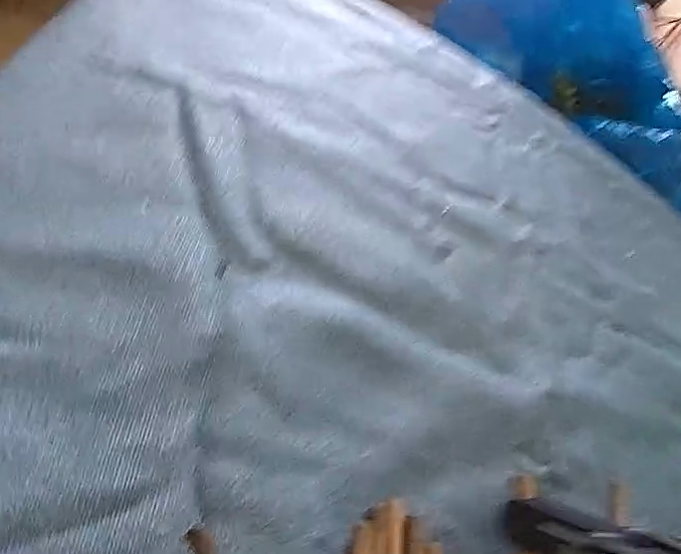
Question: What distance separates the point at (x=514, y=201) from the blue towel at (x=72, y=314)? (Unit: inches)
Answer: 11.4 inches

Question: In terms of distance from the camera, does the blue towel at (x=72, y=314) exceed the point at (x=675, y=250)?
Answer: no

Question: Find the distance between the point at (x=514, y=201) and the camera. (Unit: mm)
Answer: 392 millimetres

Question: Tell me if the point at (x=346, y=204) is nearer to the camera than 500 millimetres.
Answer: yes

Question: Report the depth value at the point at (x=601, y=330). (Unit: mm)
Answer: 363 millimetres

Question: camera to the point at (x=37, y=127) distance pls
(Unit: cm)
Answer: 24.1 centimetres

